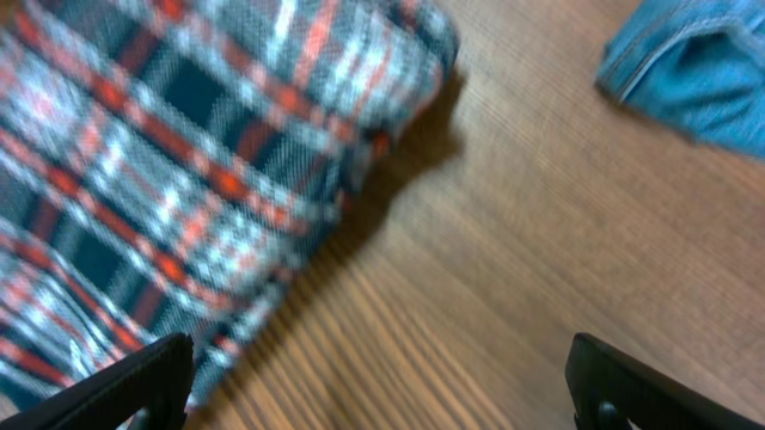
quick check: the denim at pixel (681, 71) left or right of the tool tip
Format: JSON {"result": "right"}
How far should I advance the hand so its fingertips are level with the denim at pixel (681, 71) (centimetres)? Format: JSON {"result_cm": 7.0}
